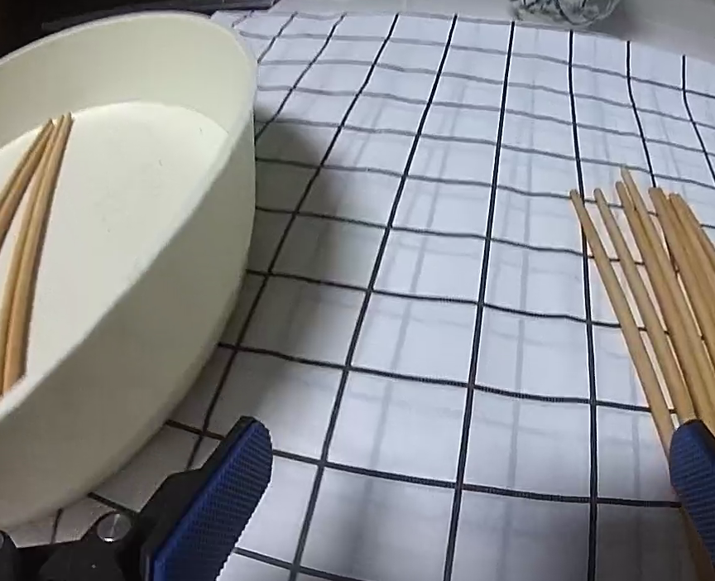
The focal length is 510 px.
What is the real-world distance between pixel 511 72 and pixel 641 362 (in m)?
0.24

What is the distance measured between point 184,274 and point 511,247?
0.485ft

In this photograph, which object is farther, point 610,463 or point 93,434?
point 610,463

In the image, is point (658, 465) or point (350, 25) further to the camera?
point (350, 25)

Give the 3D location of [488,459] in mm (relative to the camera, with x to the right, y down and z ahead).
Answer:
(43, 59, 164)

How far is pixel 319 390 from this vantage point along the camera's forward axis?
18.8 cm

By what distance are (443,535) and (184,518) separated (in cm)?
9.8

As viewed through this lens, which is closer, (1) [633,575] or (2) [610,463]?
(1) [633,575]

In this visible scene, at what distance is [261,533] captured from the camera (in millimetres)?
153

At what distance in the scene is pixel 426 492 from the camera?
15.9 centimetres

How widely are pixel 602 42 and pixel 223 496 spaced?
396 mm

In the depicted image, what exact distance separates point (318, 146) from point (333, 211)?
5.6cm

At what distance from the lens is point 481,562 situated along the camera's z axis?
14.1cm

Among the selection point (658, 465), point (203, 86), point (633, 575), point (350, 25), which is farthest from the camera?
point (350, 25)

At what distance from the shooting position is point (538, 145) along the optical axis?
0.27 meters

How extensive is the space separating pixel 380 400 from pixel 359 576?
6.5 centimetres

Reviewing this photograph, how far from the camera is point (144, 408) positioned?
15.0 cm

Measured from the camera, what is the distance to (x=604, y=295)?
0.20 meters

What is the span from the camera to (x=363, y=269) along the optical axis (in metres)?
0.22

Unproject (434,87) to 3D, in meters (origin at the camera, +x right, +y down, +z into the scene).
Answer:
(0.047, -0.136, 0.319)

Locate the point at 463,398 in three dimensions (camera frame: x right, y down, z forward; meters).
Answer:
(0.038, 0.040, 0.180)

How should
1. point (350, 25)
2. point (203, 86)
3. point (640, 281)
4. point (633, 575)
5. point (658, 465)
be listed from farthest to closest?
1. point (350, 25)
2. point (203, 86)
3. point (640, 281)
4. point (658, 465)
5. point (633, 575)

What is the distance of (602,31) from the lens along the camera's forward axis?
384mm
